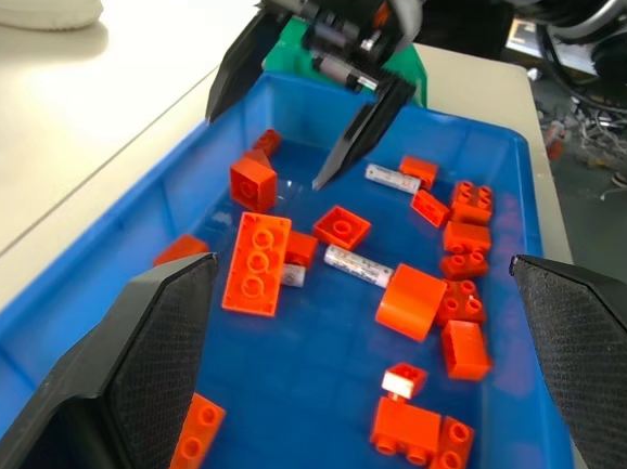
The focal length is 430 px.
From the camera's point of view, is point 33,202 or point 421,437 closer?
point 421,437

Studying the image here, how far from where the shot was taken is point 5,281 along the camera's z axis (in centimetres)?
25.8

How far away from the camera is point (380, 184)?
14.01 inches

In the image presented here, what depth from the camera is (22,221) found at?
0.973 feet

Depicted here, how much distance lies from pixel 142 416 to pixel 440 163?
342 mm

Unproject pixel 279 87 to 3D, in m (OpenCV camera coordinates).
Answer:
(-0.029, -0.125, 0.364)

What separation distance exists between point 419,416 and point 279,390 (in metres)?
0.07

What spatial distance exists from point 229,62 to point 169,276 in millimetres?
199

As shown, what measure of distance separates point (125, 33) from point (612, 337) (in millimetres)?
611

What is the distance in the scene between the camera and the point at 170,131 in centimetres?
38.9

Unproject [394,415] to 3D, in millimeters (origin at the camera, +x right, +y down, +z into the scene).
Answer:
(39, 89, 205)

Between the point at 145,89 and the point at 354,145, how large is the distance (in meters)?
0.30

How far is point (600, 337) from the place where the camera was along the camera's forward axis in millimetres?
69

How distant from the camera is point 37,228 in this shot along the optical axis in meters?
0.29

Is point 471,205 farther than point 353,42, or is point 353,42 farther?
point 471,205

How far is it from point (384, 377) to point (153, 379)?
187 millimetres

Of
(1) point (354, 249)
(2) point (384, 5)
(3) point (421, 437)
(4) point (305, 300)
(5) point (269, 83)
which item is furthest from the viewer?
(5) point (269, 83)

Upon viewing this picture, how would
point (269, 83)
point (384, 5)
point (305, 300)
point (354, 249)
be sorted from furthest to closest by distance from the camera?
point (269, 83) > point (354, 249) > point (305, 300) > point (384, 5)

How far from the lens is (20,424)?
5.5 cm

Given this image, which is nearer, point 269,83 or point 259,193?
point 259,193

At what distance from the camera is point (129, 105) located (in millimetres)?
418

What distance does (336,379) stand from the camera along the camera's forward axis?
231mm

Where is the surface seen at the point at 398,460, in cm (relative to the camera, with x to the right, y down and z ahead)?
(4.1, 11.1, 20.4)
